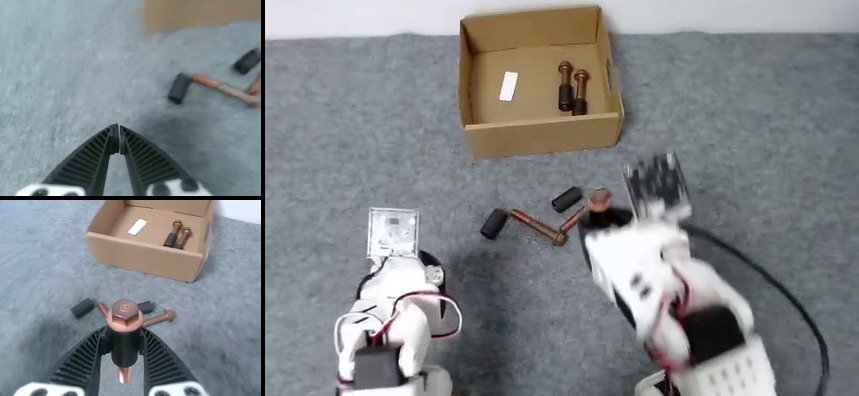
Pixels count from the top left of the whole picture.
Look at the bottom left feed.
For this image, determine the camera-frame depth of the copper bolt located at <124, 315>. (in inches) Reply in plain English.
The range from the camera to the copper bolt located at <124, 315> is 4.2 inches.

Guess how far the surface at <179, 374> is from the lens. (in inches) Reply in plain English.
Seen from the camera, the surface at <179, 374> lies at a depth of 3.4 inches.

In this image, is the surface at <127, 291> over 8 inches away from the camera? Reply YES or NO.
YES

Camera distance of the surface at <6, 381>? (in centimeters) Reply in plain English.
In camera coordinates, the surface at <6, 381> has a depth of 25.1 centimeters.

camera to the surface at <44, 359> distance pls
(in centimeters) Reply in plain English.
In camera coordinates, the surface at <44, 359> has a depth of 26.5 centimeters.

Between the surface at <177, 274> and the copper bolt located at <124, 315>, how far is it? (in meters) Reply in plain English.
The estimated distance from the surface at <177, 274> to the copper bolt located at <124, 315> is 0.218 meters.

